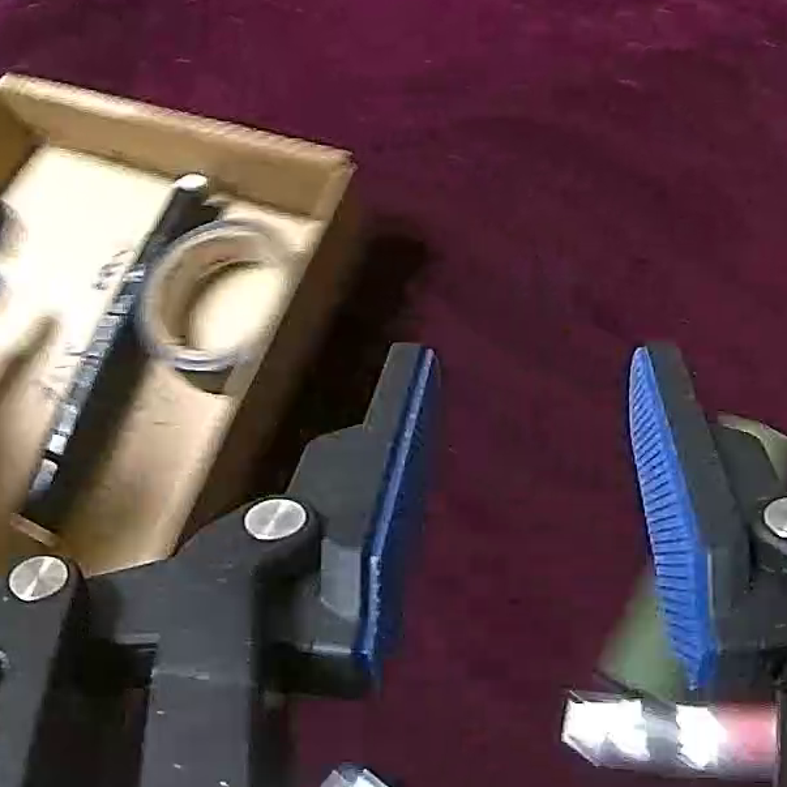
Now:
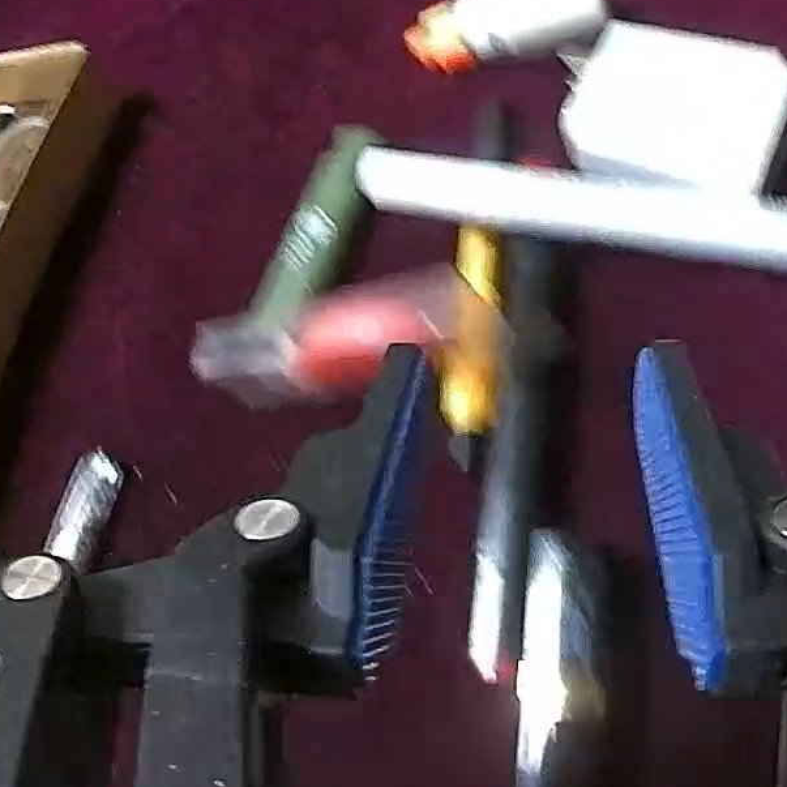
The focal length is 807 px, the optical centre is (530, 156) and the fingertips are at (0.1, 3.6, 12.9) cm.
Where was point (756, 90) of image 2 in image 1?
out of view
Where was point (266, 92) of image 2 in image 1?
[590, 284]
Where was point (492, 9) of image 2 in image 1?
out of view
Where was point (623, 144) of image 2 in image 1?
out of view
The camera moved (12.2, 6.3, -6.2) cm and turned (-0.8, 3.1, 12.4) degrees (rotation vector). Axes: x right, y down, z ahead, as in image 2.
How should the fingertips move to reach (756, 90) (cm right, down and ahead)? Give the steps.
Same point in image 1: out of view, so can't triangulate
Depth by eye ≈ 22.1 cm
Right of the camera ≈ 6.4 cm
Down from the camera ≈ -1.9 cm
Offset = (right, down, depth) - fingertips = (6.4, -1.9, 22.1) - (0.1, 3.6, 12.9) = (6.3, -5.5, 9.2) cm
Would the fingertips close on that exact spot? no
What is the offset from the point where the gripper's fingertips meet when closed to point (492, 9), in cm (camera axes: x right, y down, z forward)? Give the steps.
Same point in image 1: out of view, so can't triangulate
Depth by eye ≈ 27.5 cm
Right of the camera = (x - centre x) * depth / focal length = (492 - 530) * 27.5 / 807 = -1.3 cm
Down from the camera = (y - centre y) * depth / focal length = (9 - 156) * 27.5 / 807 = -5.0 cm
Offset = (right, down, depth) - fingertips = (-1.3, -5.0, 27.5) - (0.1, 3.6, 12.9) = (-1.4, -8.6, 14.6) cm
Would the fingertips close on that exact spot? no
